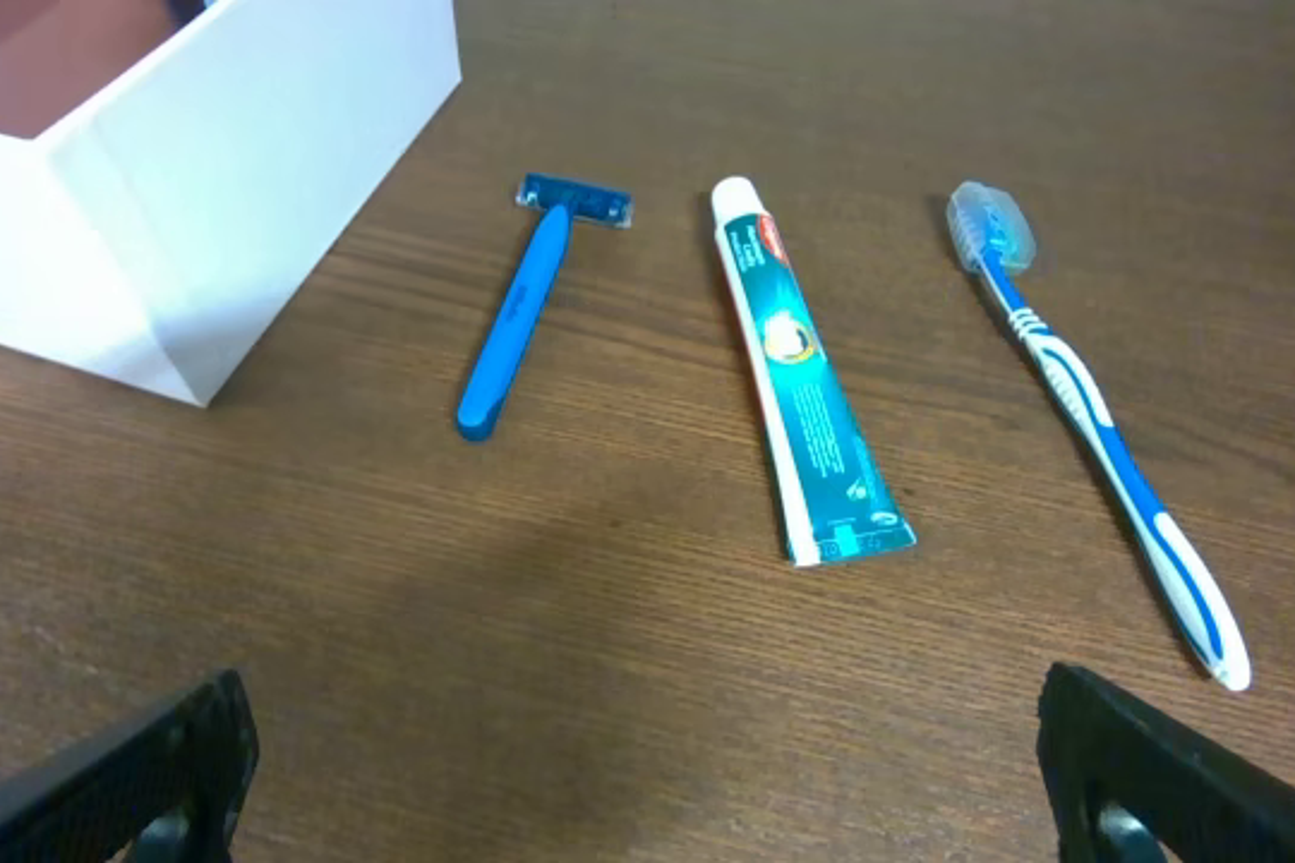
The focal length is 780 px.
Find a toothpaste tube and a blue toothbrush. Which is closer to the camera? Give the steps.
Toothpaste tube: at (845, 523), depth ≈ 21.6 cm
Blue toothbrush: at (989, 231), depth ≈ 28.5 cm
Compare the depths: 21.6 < 28.5
Answer: toothpaste tube
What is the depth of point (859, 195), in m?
0.32
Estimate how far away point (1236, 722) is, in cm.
19.9
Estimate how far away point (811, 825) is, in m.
0.18
